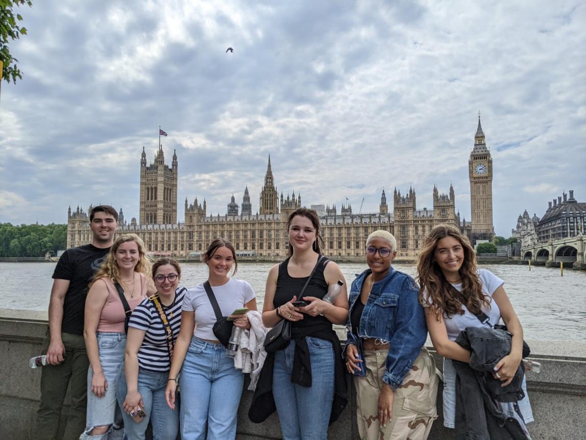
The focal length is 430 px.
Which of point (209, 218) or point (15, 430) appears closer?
point (15, 430)

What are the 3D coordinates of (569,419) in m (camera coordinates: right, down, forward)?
(1.35, 0.97, 2.09)

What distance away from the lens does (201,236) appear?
227ft

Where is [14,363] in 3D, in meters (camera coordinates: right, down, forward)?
(-1.95, 1.01, 2.99)

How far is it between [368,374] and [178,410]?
3.61ft

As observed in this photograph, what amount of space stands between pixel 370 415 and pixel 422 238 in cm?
5703

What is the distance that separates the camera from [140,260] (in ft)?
8.75

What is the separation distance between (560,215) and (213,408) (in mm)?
83807

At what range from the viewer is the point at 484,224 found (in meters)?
73.6

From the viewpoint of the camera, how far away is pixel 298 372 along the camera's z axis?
204 cm

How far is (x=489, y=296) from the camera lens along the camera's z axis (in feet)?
6.45

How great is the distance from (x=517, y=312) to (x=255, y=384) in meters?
11.5

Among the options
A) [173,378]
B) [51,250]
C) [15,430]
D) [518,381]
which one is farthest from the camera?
[51,250]

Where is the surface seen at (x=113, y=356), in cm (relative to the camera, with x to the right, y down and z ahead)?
(-100, 76, 237)

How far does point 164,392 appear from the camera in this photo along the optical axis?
91.7 inches

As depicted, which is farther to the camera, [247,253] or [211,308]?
[247,253]

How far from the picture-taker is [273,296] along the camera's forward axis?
2.18 metres

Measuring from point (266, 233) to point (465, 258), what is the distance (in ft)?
209

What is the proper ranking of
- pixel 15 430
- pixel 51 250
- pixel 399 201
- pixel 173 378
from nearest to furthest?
1. pixel 173 378
2. pixel 15 430
3. pixel 399 201
4. pixel 51 250

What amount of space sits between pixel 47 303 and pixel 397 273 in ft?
45.7

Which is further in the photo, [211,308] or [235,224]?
[235,224]

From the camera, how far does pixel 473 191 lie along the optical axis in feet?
248

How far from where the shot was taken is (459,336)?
1.90m
